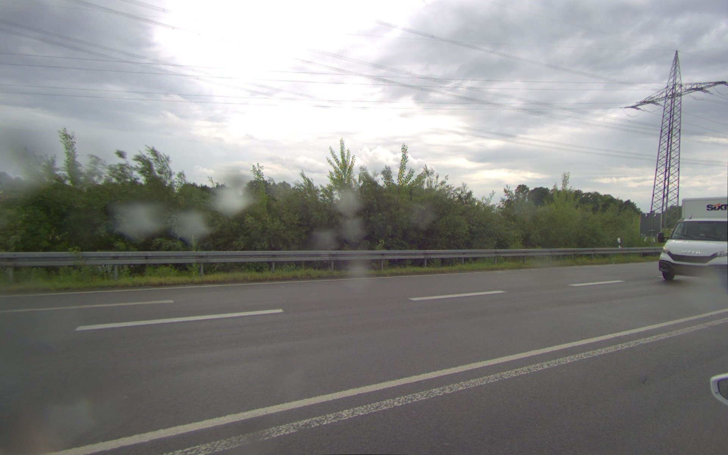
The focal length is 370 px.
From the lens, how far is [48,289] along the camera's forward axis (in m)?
8.30

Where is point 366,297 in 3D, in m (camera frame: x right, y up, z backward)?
(-0.02, -1.41, -8.18)

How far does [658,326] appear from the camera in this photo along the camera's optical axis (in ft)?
19.7

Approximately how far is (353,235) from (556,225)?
1642cm

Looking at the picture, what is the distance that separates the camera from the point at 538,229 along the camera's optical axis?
89.1 feet

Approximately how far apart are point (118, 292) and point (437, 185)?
16718 millimetres

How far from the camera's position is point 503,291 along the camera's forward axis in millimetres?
9307

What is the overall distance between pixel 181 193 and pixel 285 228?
165 inches

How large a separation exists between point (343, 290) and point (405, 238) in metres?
10.5

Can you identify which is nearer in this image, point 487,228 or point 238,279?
point 238,279

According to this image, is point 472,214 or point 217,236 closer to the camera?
point 217,236

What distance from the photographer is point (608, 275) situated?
43.6ft

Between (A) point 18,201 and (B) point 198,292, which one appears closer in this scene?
(B) point 198,292

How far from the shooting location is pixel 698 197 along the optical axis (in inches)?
585

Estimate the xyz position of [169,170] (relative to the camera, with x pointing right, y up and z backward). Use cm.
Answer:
(-758, 219, -1435)

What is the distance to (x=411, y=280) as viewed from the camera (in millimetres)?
10681

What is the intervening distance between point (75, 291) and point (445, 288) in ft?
27.2

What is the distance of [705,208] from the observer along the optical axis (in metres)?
14.6

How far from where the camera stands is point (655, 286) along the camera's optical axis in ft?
34.5

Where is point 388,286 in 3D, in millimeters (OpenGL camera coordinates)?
(567, -1383, -9561)

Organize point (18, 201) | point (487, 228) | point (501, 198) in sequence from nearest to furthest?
point (18, 201), point (487, 228), point (501, 198)

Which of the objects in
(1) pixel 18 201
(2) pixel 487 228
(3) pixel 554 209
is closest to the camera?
(1) pixel 18 201

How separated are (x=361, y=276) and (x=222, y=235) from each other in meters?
7.13
